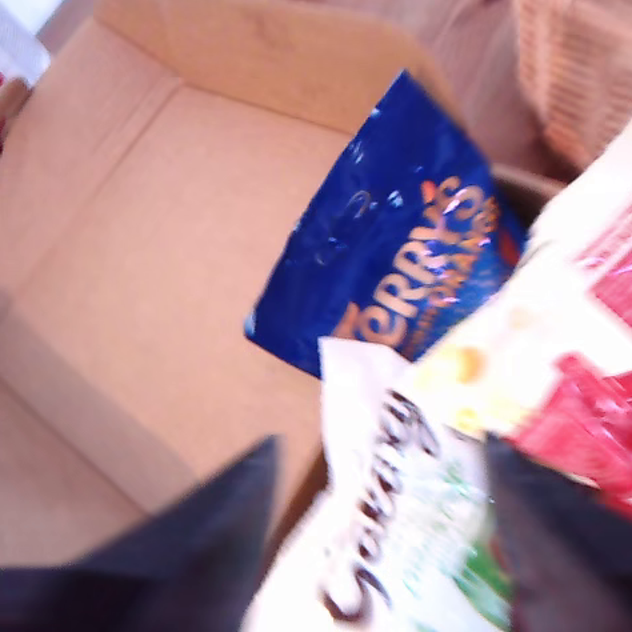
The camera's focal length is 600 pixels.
how wide the dark blue bag at <407, 238> is?
a. 4.1 cm
b. 7.0 cm
c. 12.0 cm
d. 2.4 cm
Answer: b
Measure the straight-line distance from the woven basket at <606, 52> to the dark blue bag at <407, 238>.
a. 4.1 cm
b. 1.9 cm
c. 8.7 cm
Answer: c
How long is the dark blue bag at <407, 238> at its longest point?
a. 29.9 cm
b. 17.6 cm
c. 50.6 cm
d. 10.4 cm
Answer: d
